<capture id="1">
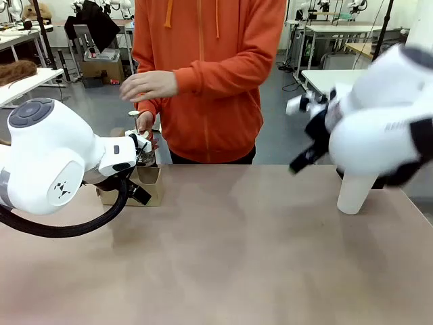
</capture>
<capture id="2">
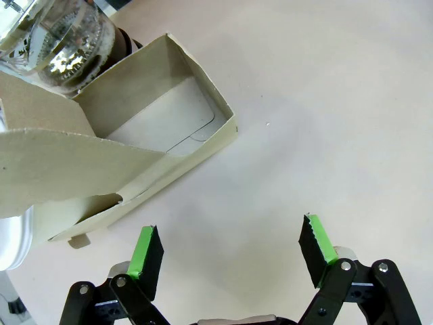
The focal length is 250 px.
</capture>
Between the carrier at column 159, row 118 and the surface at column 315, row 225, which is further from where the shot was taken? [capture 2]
the carrier at column 159, row 118
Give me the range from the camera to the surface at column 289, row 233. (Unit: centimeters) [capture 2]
23.0 cm
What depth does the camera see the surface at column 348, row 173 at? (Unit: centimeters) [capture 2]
22.5 cm
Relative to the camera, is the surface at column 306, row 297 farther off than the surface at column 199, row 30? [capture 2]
no
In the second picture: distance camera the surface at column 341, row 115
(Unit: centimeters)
22.9 cm
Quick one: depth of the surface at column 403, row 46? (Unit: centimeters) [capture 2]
21.9 cm
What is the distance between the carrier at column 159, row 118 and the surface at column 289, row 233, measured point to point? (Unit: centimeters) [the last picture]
18.1 cm
